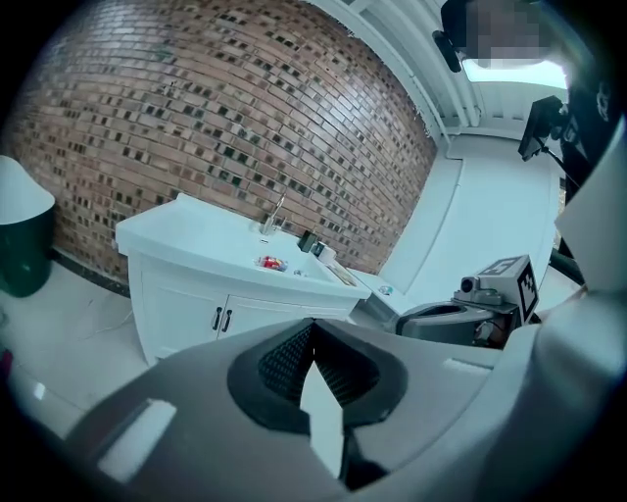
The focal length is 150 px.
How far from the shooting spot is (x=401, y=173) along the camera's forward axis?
1.19 meters

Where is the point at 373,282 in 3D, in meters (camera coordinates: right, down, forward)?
(0.510, 0.292, 1.222)

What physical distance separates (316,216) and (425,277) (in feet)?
3.91

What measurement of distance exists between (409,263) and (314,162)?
1327 millimetres

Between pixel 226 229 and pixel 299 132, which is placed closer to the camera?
pixel 226 229

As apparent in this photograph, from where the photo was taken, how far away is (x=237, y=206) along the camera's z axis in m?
0.76

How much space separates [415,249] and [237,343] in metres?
1.71

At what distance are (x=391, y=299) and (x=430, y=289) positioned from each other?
548mm

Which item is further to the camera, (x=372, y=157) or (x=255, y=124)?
(x=372, y=157)

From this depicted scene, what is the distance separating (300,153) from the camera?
78.0 cm

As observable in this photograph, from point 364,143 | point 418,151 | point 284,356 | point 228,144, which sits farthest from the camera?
point 418,151

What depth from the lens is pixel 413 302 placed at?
1247 millimetres

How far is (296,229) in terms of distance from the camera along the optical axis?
3.208 feet

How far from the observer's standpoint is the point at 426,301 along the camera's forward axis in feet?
3.83

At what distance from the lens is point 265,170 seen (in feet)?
2.43

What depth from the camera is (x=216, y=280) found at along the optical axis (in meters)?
0.41

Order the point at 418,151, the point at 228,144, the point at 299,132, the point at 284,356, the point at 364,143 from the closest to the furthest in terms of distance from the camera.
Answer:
the point at 284,356 < the point at 228,144 < the point at 299,132 < the point at 364,143 < the point at 418,151

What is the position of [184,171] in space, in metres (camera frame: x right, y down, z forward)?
(-0.662, -0.398, 0.556)

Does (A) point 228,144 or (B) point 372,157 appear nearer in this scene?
(A) point 228,144

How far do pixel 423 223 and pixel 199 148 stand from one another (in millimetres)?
1938

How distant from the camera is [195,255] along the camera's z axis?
31.7cm

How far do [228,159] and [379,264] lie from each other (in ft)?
5.35

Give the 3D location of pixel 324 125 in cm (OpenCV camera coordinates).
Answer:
(6.0, -76.3, 76.0)
